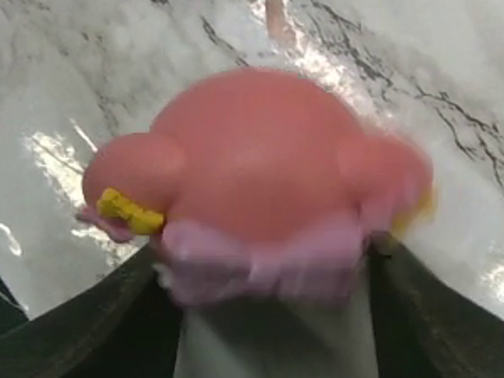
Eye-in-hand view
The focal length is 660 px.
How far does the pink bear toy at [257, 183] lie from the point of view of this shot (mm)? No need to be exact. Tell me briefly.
Estimated at 116 millimetres.
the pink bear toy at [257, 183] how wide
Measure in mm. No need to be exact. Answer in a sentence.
I'd put it at 50 millimetres.
